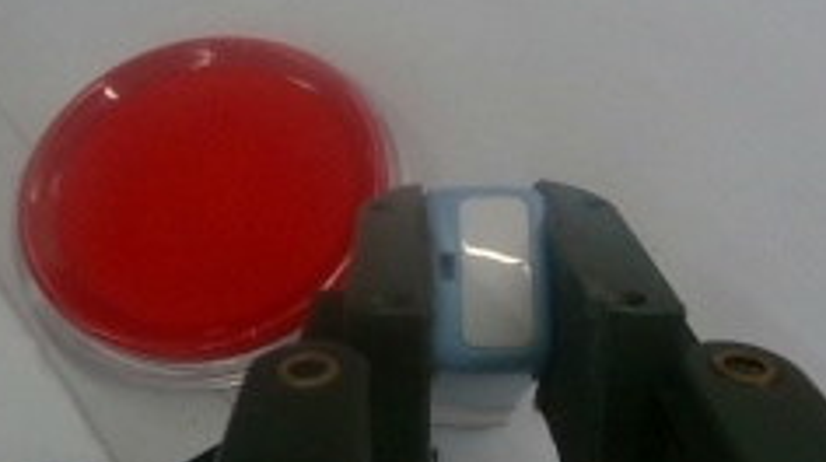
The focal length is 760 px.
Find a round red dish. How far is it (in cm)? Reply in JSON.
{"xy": [208, 162], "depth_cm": 16.1}
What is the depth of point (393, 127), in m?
0.18
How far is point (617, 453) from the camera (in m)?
0.08
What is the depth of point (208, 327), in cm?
14.3
